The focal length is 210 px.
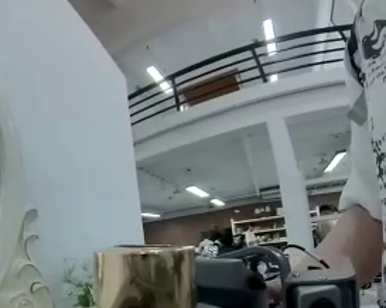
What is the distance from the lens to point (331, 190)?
4838mm

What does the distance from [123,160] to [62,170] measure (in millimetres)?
428

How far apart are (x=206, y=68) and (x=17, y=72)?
11.457 feet

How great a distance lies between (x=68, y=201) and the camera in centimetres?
54.2

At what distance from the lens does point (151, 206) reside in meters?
5.131

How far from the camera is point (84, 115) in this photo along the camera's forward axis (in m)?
0.784

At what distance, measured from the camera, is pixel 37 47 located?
24.77 inches

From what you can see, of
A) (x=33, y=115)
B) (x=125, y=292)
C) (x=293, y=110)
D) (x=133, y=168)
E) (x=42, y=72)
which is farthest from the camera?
(x=293, y=110)

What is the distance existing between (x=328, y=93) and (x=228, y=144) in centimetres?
160.5

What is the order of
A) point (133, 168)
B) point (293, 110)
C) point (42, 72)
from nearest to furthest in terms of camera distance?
point (42, 72)
point (133, 168)
point (293, 110)

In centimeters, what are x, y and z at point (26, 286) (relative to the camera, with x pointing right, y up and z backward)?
(-35.3, -25.7, -30.2)

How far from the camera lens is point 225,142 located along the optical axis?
3437mm

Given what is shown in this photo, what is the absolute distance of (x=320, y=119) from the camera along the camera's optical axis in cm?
302.2

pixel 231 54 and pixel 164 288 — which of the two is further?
pixel 231 54

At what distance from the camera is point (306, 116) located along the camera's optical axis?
2846 millimetres

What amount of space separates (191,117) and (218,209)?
330.4cm

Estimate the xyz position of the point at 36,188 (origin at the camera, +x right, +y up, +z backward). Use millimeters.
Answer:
(-386, -61, -444)

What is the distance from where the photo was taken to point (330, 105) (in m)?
2.693

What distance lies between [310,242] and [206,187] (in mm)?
3280

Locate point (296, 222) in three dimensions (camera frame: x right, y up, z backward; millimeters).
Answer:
(1206, -707, -2328)

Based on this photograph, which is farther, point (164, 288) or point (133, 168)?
point (133, 168)

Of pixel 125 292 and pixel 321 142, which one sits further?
pixel 321 142

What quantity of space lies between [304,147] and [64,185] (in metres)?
4.139
